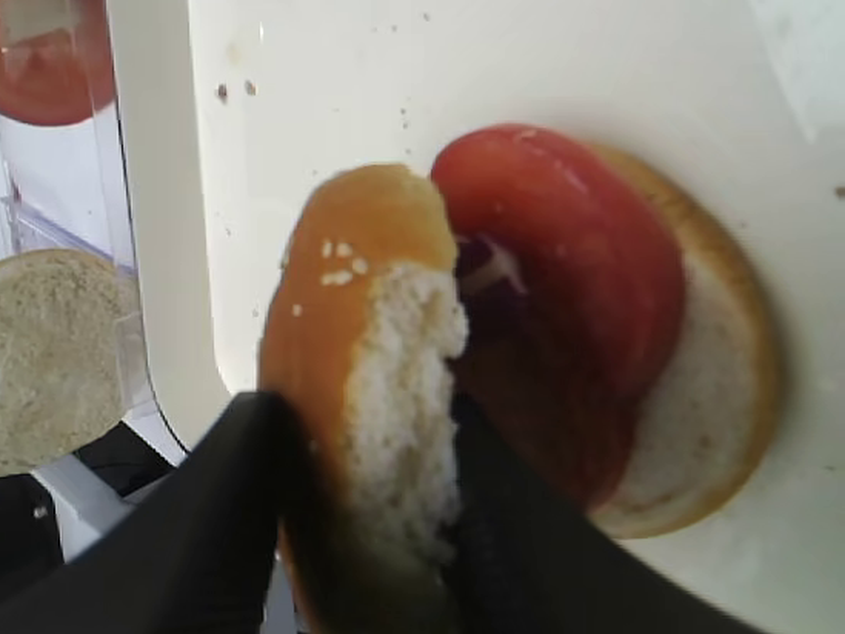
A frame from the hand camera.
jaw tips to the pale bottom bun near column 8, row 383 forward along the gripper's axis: 15 centimetres
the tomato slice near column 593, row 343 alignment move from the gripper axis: 4 centimetres to the right / 1 centimetre up
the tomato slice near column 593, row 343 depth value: 13 centimetres
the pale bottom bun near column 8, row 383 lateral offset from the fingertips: 13 centimetres to the left
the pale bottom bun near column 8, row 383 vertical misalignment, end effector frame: 8 centimetres down
